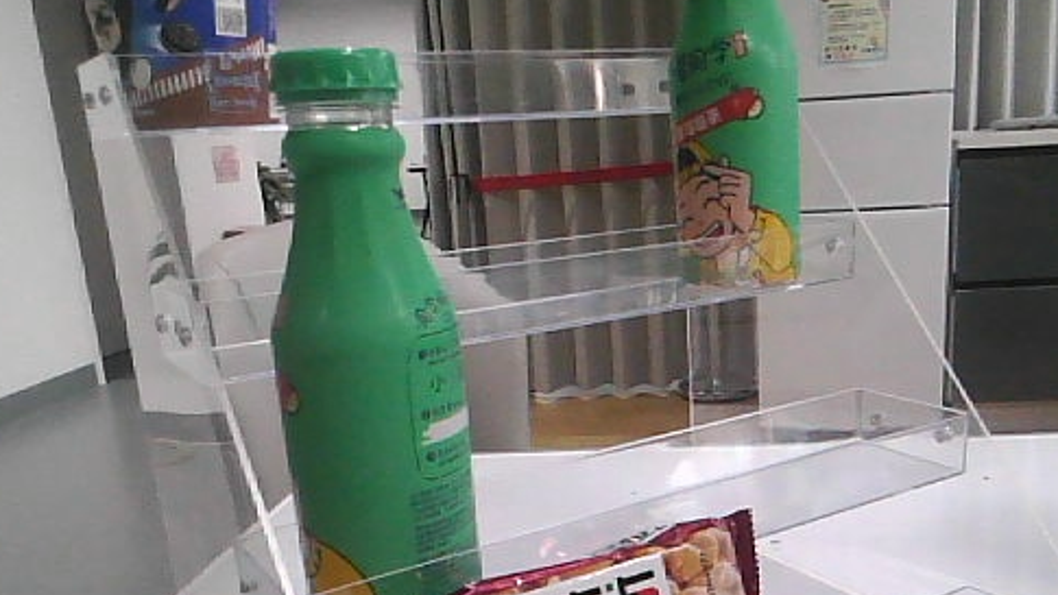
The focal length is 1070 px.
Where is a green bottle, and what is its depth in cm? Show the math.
Position in the image: (365, 336)
Edges: (276, 353), (456, 332)
Span in the image = sqrt((456 - 276)**2 + (353 - 332)**2) = 181 px
Real span ~ 6.1 cm
Distance = focal length * real span / span in the image = 1070 * 6.1 / 181 = 36.1 cm
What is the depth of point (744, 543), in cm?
41.7
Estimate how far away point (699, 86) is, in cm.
52.5
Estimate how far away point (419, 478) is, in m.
0.377
